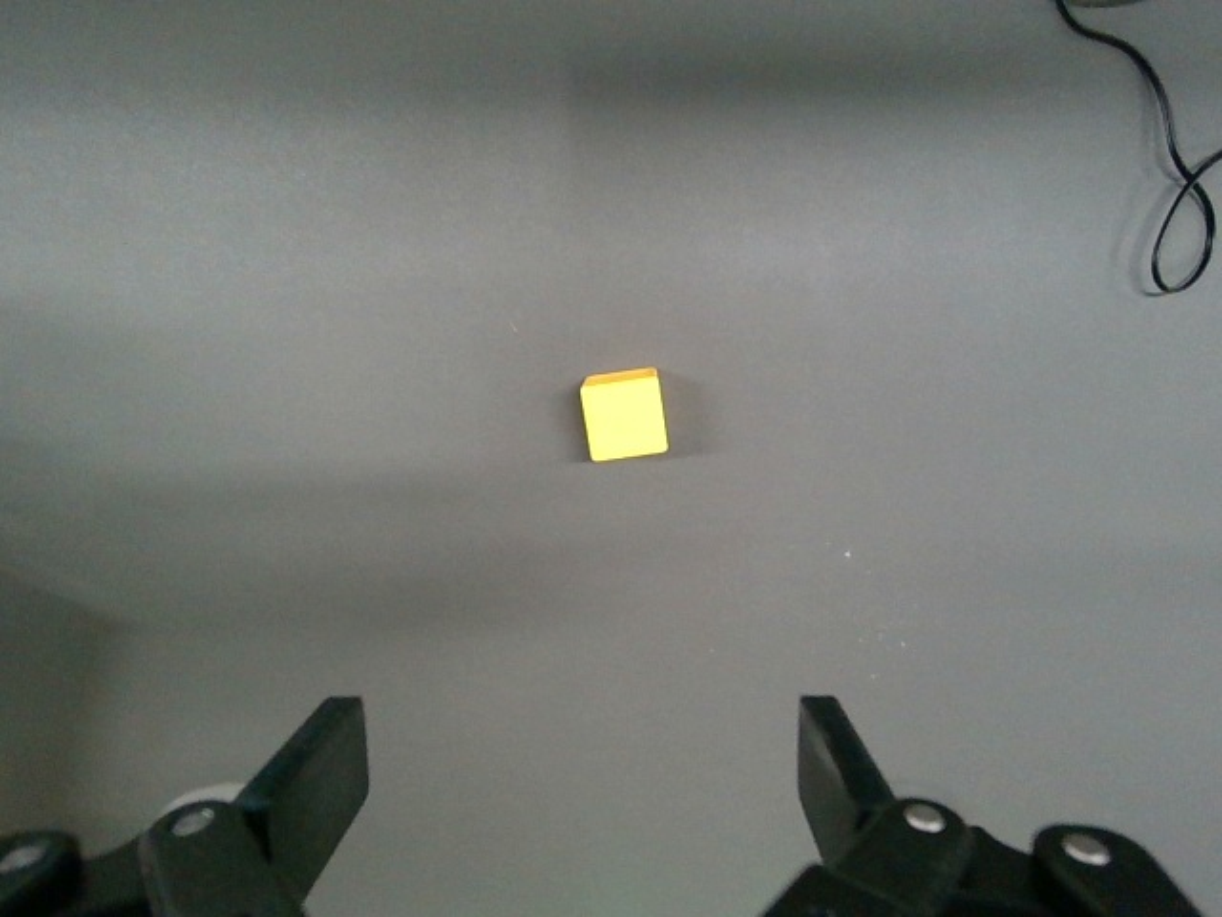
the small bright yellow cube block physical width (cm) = 5
